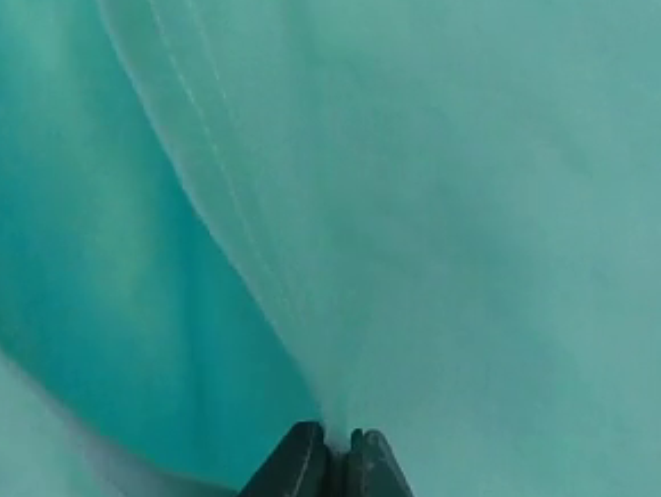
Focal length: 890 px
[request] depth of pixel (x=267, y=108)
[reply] 175 mm
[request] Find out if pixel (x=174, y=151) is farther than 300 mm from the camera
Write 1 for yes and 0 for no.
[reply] 0
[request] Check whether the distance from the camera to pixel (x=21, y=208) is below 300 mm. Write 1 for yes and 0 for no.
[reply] 1
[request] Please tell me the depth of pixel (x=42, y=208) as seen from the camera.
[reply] 176 mm
